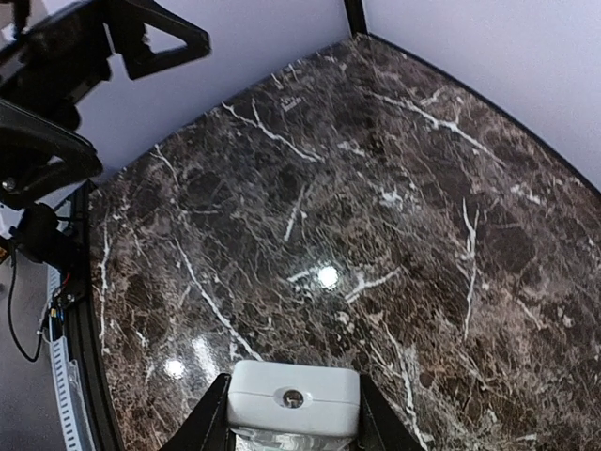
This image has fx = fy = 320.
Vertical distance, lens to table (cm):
34
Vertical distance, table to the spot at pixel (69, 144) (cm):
30
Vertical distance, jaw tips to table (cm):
23
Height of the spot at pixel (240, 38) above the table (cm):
9
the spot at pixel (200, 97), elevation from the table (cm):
2
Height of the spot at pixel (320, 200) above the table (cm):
0
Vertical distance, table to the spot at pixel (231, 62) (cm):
6
